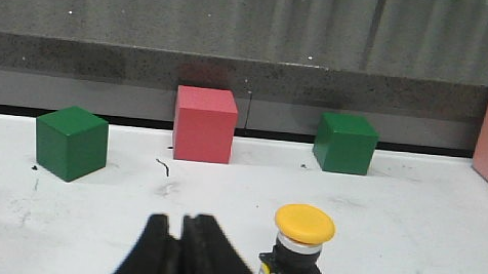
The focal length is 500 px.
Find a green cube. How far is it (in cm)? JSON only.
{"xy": [71, 135], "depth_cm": 44.7}
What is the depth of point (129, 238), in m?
0.404
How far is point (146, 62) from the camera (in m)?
0.553
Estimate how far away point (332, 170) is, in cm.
54.3
